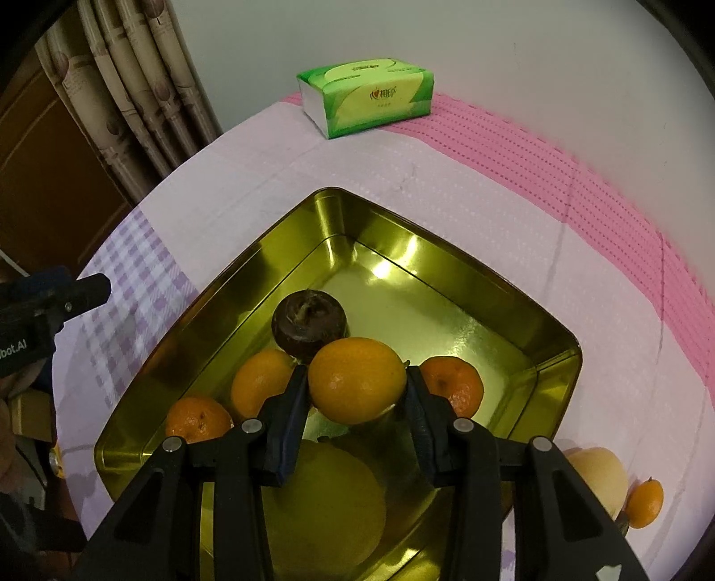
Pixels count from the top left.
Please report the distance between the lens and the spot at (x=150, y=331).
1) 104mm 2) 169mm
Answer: 2
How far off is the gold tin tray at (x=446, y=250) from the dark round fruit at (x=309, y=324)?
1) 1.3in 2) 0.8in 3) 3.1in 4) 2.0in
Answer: 3
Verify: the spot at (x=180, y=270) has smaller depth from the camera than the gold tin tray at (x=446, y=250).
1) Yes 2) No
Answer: 2
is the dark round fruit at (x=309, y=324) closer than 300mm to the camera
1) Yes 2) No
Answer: 1
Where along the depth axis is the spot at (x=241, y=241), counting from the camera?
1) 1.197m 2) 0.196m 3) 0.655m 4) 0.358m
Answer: 2
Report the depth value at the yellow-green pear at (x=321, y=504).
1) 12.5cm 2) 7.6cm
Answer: 2
